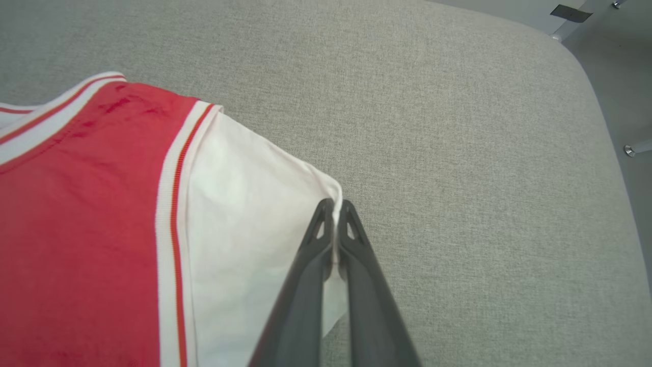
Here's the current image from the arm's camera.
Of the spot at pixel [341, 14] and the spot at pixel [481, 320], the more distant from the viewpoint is the spot at pixel [341, 14].
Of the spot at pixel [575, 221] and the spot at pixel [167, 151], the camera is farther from the spot at pixel [575, 221].
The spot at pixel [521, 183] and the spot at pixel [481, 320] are 11.1 cm apart.
